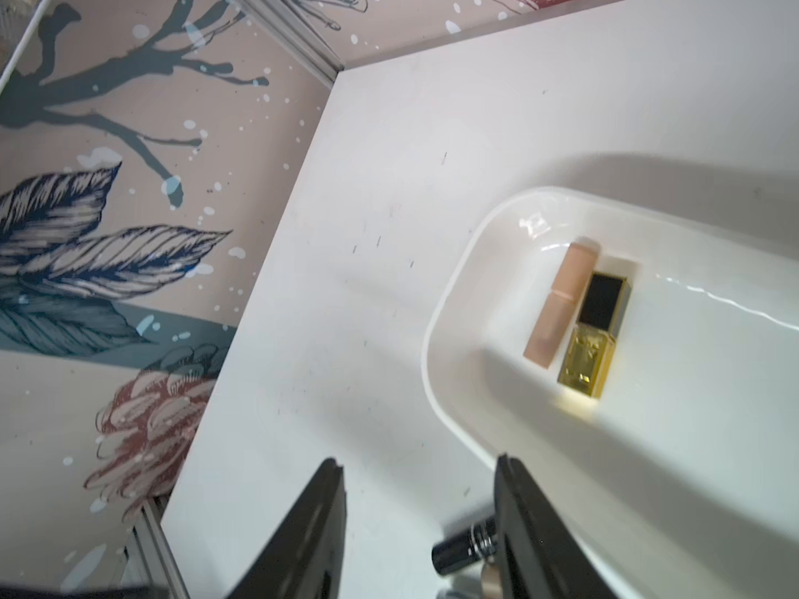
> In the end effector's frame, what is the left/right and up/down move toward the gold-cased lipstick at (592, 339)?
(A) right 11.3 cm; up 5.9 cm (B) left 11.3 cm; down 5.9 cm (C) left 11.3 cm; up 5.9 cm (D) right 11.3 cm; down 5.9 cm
D
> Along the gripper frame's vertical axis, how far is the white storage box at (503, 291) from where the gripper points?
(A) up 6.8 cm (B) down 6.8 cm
B
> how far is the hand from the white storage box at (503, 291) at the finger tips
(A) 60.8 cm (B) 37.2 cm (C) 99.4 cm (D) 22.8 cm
D
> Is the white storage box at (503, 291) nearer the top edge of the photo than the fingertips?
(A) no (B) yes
B
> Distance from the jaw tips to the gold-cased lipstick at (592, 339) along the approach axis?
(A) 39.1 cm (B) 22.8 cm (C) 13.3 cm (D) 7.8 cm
C
